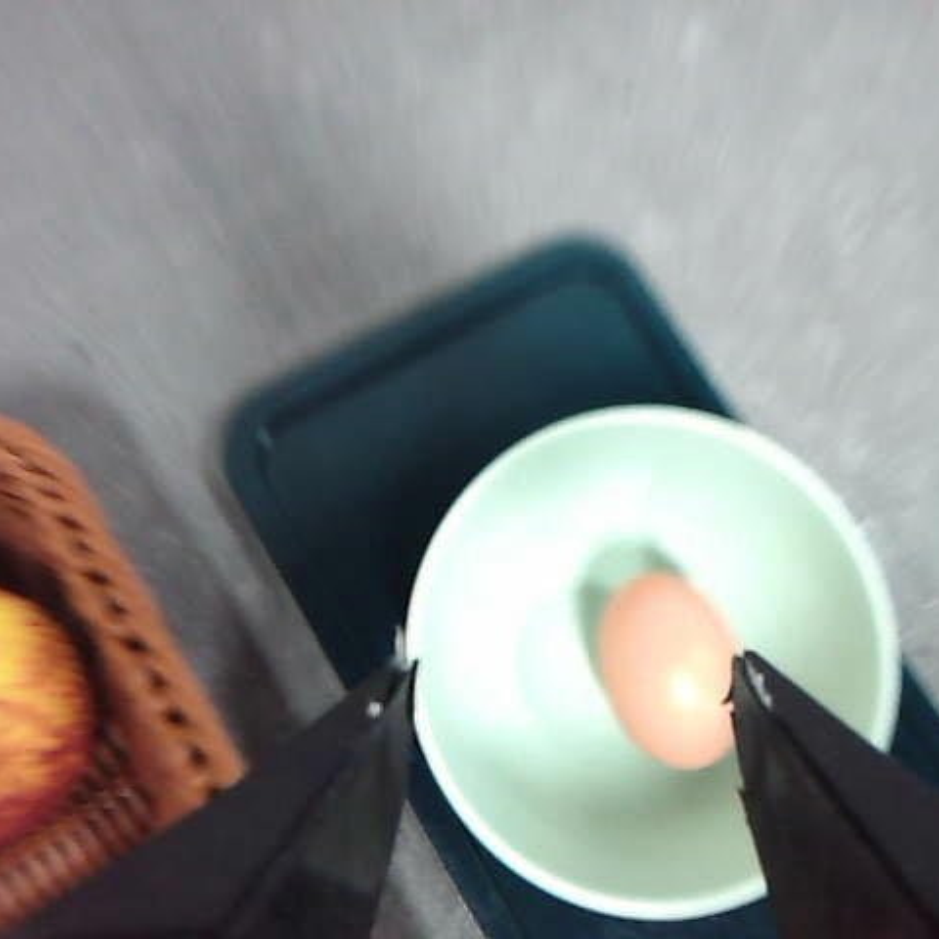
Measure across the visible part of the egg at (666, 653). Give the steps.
Real span ~ 6.0 cm
Opposite edges: (660, 760), (672, 573)
Span in pixels = sqrt((672 - 660)**2 + (760 - 573)**2) = 187 px
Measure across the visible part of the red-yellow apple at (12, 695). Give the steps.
Real span ~ 6.5 cm
Opposite edges: (12, 595), (12, 840)
Span in pixels = 840 - 595 = 245 px
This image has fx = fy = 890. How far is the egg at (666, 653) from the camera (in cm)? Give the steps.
Depth = focal length * real span / span in pixels = 890 * 6.0 / 187 = 28.6 cm
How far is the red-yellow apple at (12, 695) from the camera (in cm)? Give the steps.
Depth = focal length * real span / span in pixels = 890 * 6.5 / 245 = 23.6 cm
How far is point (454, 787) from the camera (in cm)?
23.3
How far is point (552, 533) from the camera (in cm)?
29.1
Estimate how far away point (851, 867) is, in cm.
8.5
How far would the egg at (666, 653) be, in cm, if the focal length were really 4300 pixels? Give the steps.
Depth = focal length * real span / span in pixels = 4300 * 6.0 / 187 = 138.0 cm
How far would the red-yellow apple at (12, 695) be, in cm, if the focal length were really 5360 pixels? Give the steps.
Depth = focal length * real span / span in pixels = 5360 * 6.5 / 245 = 142.2 cm
